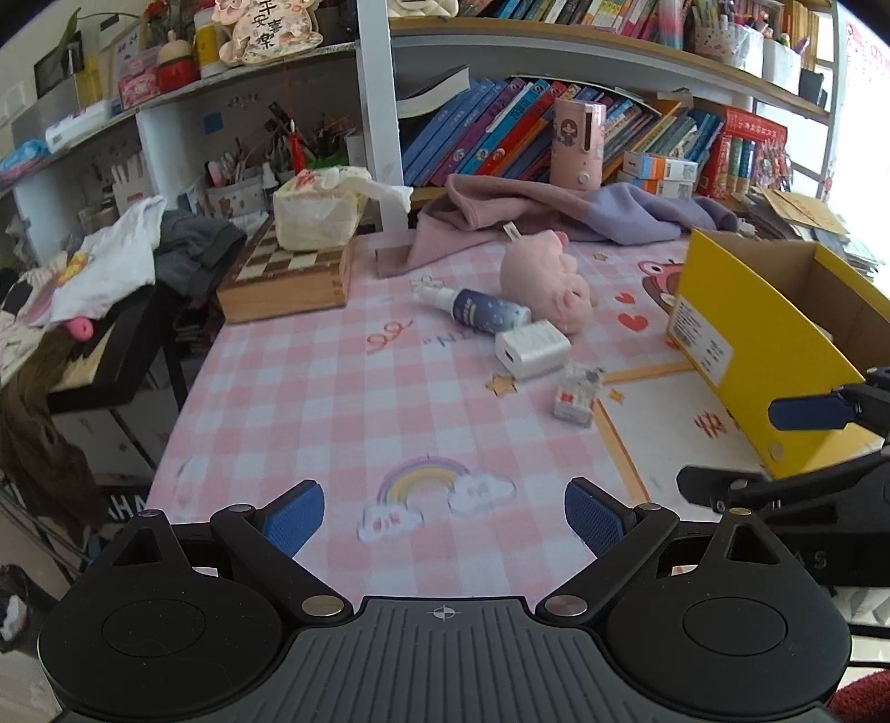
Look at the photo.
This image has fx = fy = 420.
**Estimate depth: the small printed carton at column 576, row 392. Measure in meters. Number only.**
0.306

**What's the depth to the yellow cardboard box? Measure in meters. Number only.**
0.251

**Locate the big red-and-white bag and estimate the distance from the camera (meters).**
not in view

**Where in the image can you see a pink plush pig?**
column 543, row 284

**how far away is the white charger block from the camera in this shot
Measure in meters. Number only.**
0.329

